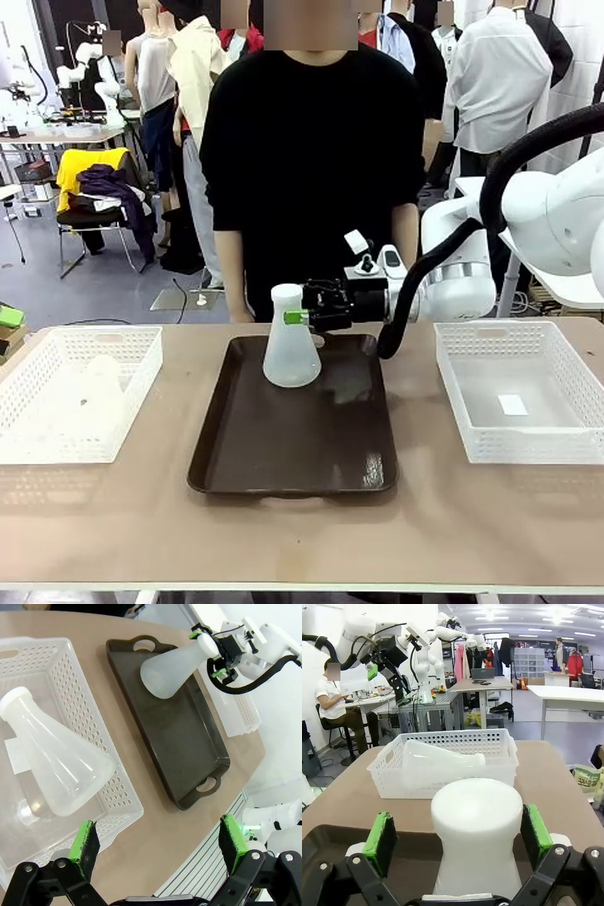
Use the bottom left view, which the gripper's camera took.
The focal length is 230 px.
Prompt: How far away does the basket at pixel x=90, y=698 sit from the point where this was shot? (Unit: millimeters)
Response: Estimated at 306 millimeters.

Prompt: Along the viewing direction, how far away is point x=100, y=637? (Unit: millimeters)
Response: The depth is 453 millimeters.

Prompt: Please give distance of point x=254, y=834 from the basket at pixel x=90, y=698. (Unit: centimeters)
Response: Straight line: 93.5 centimeters.

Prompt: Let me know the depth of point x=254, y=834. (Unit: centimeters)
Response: That's 91.7 centimeters.

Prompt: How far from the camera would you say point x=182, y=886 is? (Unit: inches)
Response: 24.5 inches, roughly.

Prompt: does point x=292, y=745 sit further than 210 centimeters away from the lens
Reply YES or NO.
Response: NO

